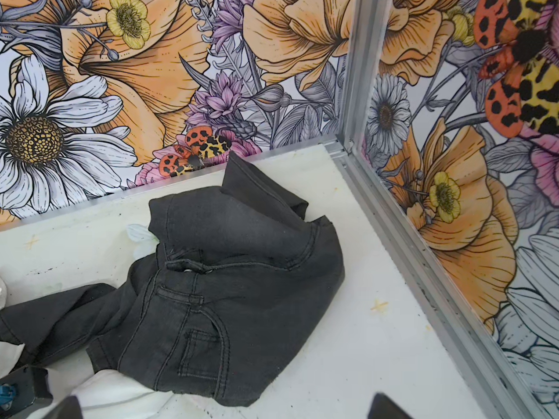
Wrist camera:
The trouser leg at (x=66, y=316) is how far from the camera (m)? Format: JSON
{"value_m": 0.351}
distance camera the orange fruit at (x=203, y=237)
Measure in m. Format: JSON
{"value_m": null}
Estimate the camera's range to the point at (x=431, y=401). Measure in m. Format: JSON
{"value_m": 0.322}
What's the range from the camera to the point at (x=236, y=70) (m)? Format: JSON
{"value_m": 0.506}
